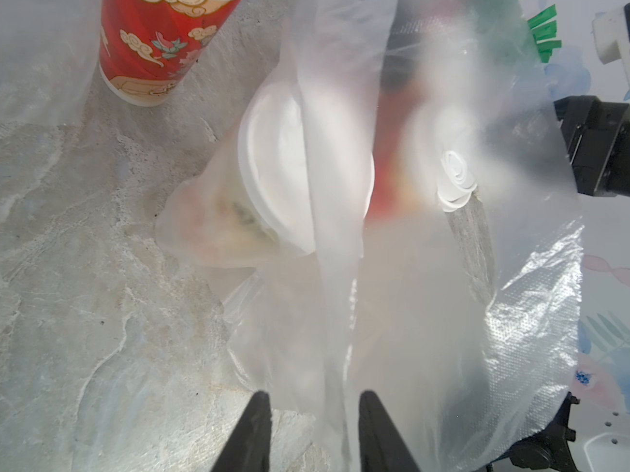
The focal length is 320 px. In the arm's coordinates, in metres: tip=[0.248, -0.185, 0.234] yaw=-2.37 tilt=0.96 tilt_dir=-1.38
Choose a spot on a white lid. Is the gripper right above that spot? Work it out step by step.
White lid: at (270, 142)
Spot straight below the gripper: (150, 350)
Offset right in the image ≈ 0.004 m
Offset up in the image ≈ 0.098 m
Image right, in the arm's axes = (cos(yaw), sin(yaw)) = (cos(-2.37), sin(-2.37)) = (-0.717, -0.697)
Image up, in the arm's axes = (-sin(yaw), cos(yaw)) = (0.697, -0.717)
Move = offset right × image right + offset up × image up = 0.004 × (-0.717, -0.697) + 0.098 × (0.697, -0.717) = (0.065, -0.073) m
Target = tip + move = (0.248, -0.185) + (0.065, -0.073) = (0.313, -0.258) m
Length of the move = √(0.065² + (-0.073)²) = 0.098 m
Lined up (within 0.02 m)? 0.098 ≥ 0.02, so no
